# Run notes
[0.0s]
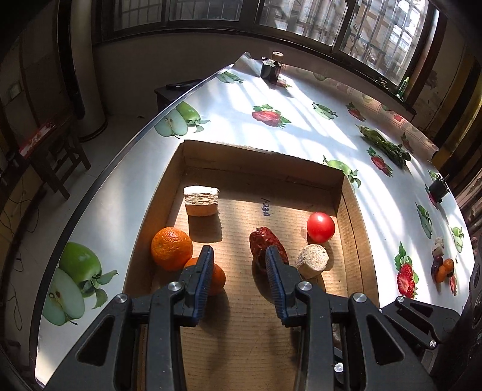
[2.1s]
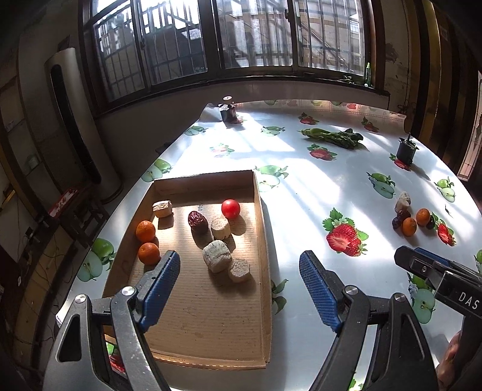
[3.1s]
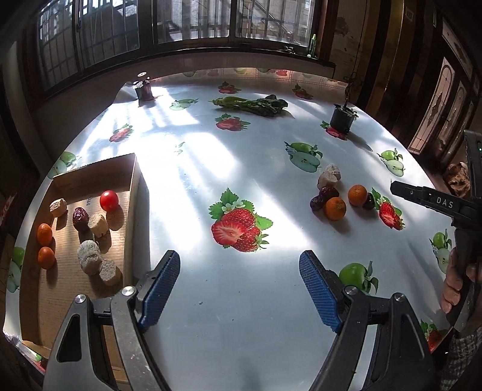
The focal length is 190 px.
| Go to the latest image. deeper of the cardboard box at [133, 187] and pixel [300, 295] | the cardboard box at [133, 187] |
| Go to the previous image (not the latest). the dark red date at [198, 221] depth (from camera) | 10.3in |
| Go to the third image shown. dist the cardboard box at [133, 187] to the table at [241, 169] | 6.5in |
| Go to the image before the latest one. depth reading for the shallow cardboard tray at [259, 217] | 10.3in |
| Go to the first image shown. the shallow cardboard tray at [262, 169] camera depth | 8.3in |
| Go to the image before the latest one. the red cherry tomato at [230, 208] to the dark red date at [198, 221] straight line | 2.1in |
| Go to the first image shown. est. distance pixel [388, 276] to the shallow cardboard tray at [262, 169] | 8.7in |
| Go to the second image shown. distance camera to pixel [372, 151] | 16.7in |
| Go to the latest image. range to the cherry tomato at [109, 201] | 8.1in |
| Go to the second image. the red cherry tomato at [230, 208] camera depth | 11.0in |
